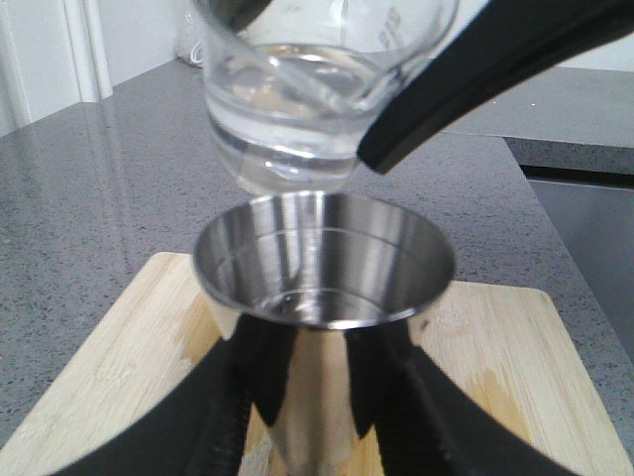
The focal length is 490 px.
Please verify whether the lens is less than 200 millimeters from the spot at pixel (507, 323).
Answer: No
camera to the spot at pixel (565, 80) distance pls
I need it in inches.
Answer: Approx. 41.6 inches
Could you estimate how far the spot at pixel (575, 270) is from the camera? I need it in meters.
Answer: Approx. 0.394 meters
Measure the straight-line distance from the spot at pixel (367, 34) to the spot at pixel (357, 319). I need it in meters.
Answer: Approx. 0.077 meters
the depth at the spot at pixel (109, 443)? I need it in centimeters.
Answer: Approx. 6.7 centimeters
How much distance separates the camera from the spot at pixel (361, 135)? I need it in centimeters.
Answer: Approx. 9.2 centimeters
